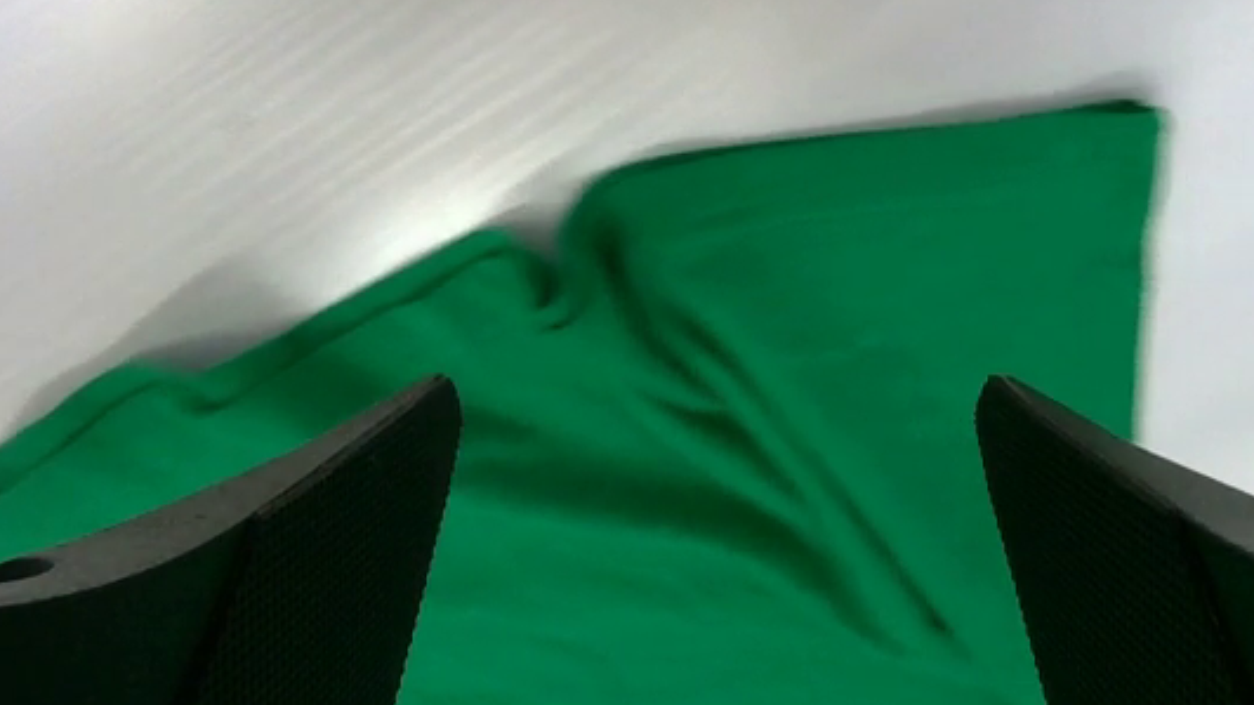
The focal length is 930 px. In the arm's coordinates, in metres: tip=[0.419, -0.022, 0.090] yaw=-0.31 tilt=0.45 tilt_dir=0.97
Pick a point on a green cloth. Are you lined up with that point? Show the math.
Green cloth: pixel (720, 623)
Going straight down, the gripper lands at: (673, 232)
Error right in the picture ≈ 0.011 m
Error up in the picture ≈ -0.130 m
Picture right, in the arm's axes = (cos(yaw), sin(yaw)) = (cos(-0.31), sin(-0.31)) = (0.952, -0.305)
Picture up, in the arm's axes = (-sin(yaw), cos(yaw)) = (0.305, 0.952)
Move = error right · picture right + error up · picture up = 0.011 · (0.952, -0.305) + (-0.130) · (0.305, 0.952) = (-0.029, -0.127) m
Target = tip + move = (0.419, -0.022) + (-0.029, -0.127) = (0.390, -0.149) m
Distance to move = √((-0.029)² + (-0.127)²) = 0.130 m
Lined up (within 0.02 m)? 0.130 ≥ 0.02, so no
